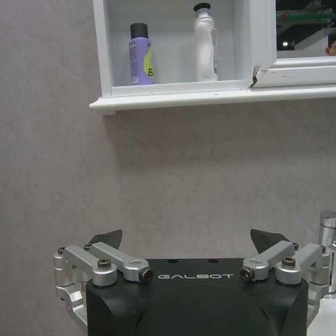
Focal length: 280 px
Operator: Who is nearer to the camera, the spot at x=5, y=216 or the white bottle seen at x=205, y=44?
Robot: The white bottle seen at x=205, y=44 is nearer.
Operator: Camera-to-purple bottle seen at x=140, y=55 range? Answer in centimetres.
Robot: It's roughly 51.8 centimetres from the lens.
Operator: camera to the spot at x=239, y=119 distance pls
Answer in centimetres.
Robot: The spot at x=239, y=119 sits about 61.3 centimetres away.
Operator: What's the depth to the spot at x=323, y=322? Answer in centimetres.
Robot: About 54.5 centimetres.
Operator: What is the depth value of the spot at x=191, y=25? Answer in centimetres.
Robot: That's 58.5 centimetres.
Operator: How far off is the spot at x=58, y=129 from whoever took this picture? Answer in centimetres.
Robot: It's about 59.4 centimetres away.
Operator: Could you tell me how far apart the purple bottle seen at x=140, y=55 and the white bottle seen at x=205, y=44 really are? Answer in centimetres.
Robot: About 12.3 centimetres.
